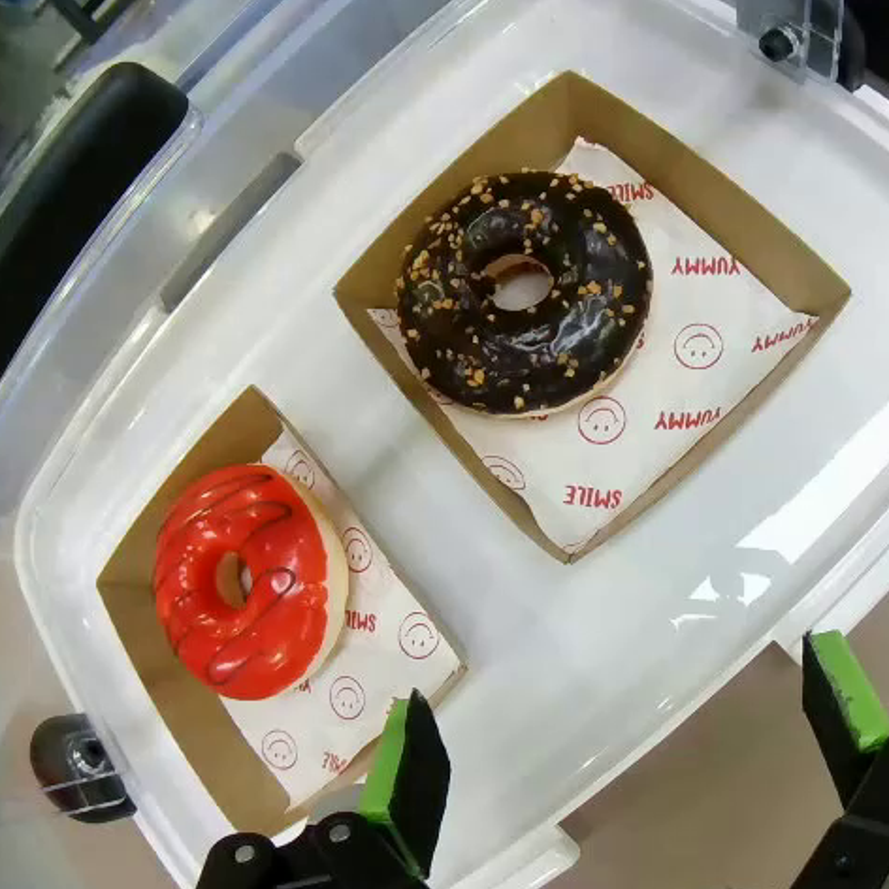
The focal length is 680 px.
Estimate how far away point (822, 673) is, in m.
0.122
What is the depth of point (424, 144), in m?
0.283
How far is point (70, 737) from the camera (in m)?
0.250
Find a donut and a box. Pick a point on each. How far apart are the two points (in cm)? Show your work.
Donut: at (243, 528), depth ≈ 24.4 cm
Box: at (571, 106), depth ≈ 25.0 cm
Offset in the image plane ≈ 21.0 cm
Depth offset = 25.0 − 24.4 = 0.6 cm
Distance = √(offset in the image plane² + depth offset²) = √(21.0² + 0.6²) = 21.0 cm
